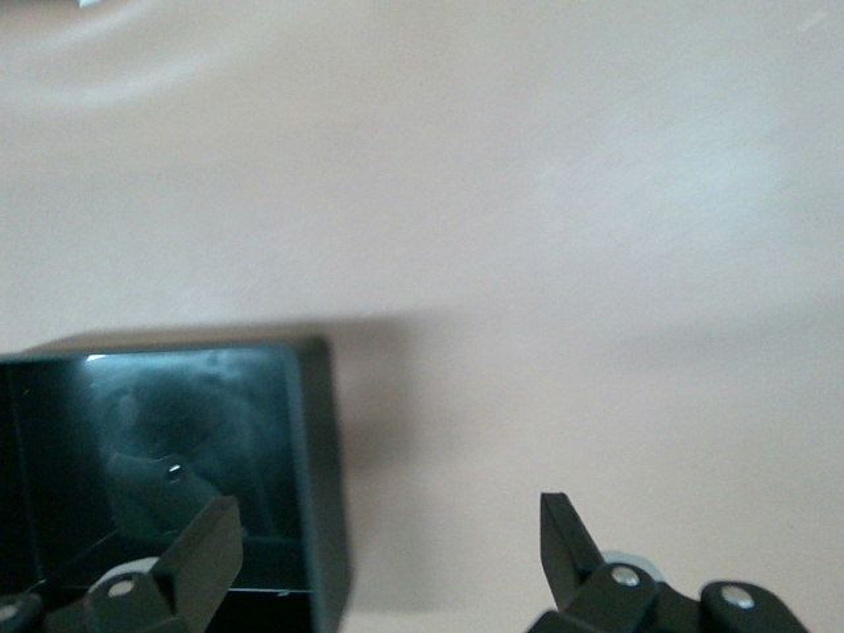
the glossy black box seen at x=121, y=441 side relative to gripper (left/right) - left
TCP approach offset of the glossy black box - 26.9 centimetres
